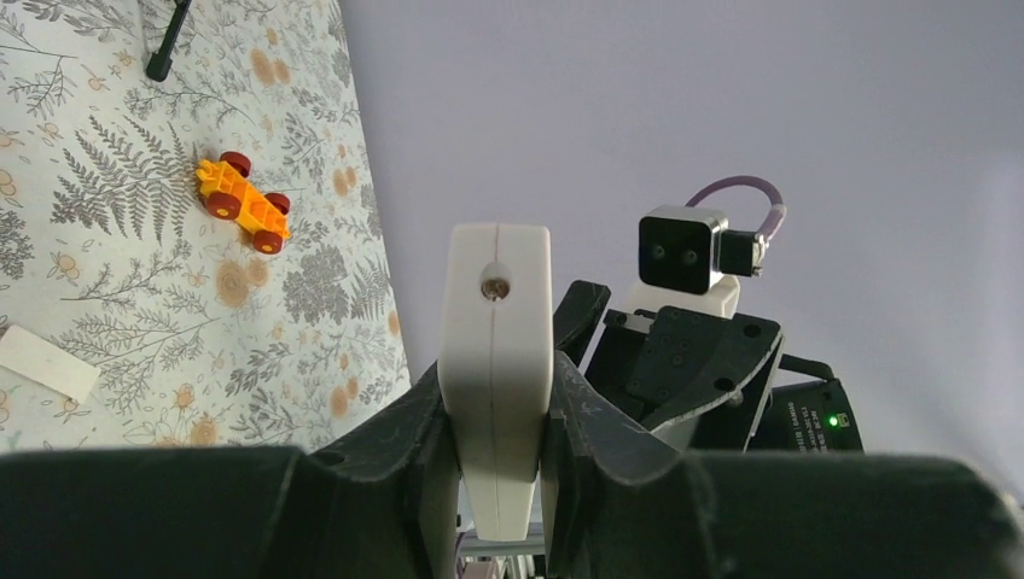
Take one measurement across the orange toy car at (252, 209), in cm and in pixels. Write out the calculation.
True size ≈ 10.2 cm
Endpoints: (201, 159), (283, 239)
Size in the image = √((283 − 201)² + (239 − 159)²) = 115 px
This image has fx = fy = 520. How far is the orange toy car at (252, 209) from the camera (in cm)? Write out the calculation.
Depth = focal length × true size / size in the image = 520 × 10.2 / 115 = 46.1 cm
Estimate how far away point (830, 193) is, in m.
0.745
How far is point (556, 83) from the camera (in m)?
0.793
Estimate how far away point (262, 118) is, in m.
0.574
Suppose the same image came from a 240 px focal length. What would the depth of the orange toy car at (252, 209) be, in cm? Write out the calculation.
Depth = focal length × true size / size in the image = 240 × 10.2 / 115 = 21.3 cm
